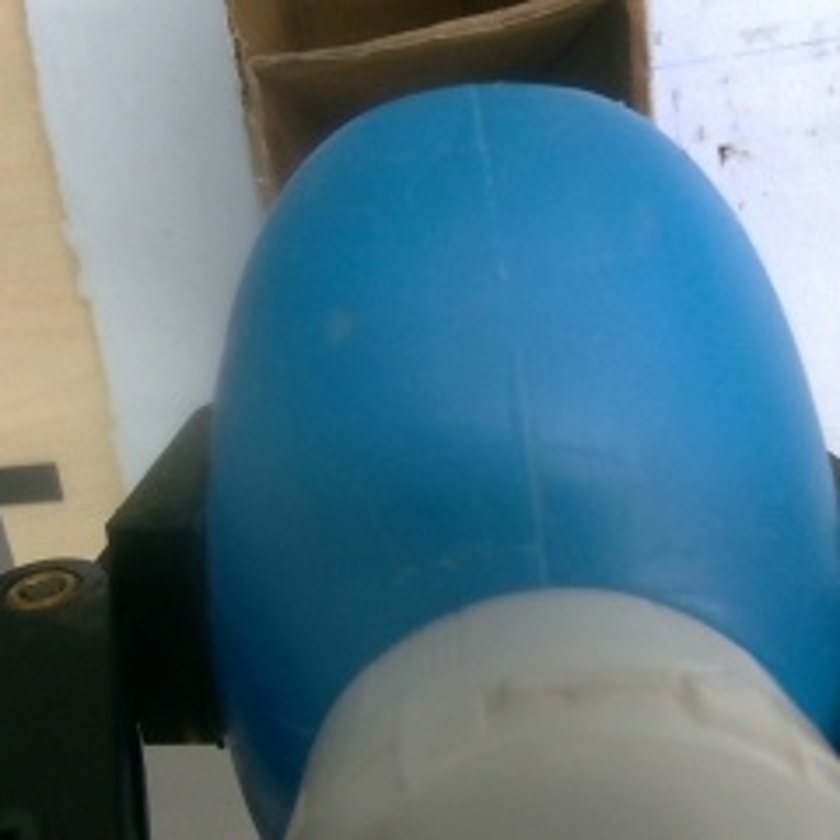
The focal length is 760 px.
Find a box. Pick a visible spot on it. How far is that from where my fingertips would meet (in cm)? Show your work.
Where the fingertips would meet: at (471, 471), depth: about 11.4 cm
Box: at (337, 57), depth: about 18.6 cm
Ahead = object depth - fingertip depth = 18.6 - 11.4 = 7.2 cm
Right of the fingertips: about -2.7 cm
Down from the fingertips: about -9.6 cm
Distance = sqrt(ahead^2 + right^2 + down^2) = sqrt(7.2^2 + (-2.7)^2 + (-9.6)^2) = 12.3 cm
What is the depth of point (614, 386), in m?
0.069
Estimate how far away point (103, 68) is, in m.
0.350
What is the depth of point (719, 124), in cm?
34.0
